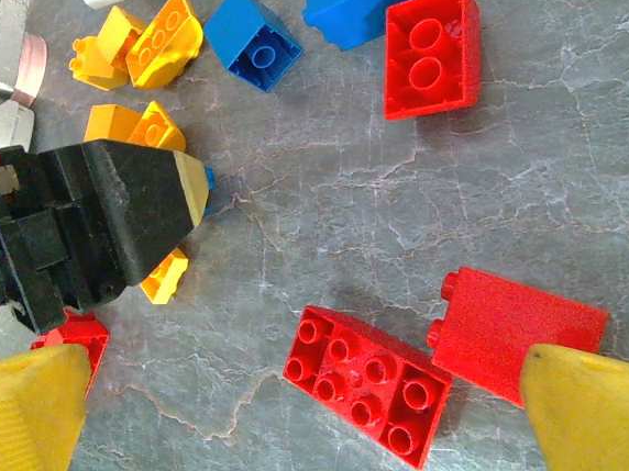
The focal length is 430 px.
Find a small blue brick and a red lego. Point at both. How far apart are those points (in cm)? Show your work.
Small blue brick: at (247, 36), depth ≈ 21.1 cm
Red lego: at (374, 380), depth ≈ 15.0 cm
Gap across the image ≈ 15.3 cm
Depth gap = 21.1 - 15.0 = 6.1 cm
Total distance = √(gap across the image² + depth gap²) = √(15.3² + 6.1²) = 16.5 cm
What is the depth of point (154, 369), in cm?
25.7
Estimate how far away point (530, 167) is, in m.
0.15
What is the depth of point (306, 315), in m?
0.18
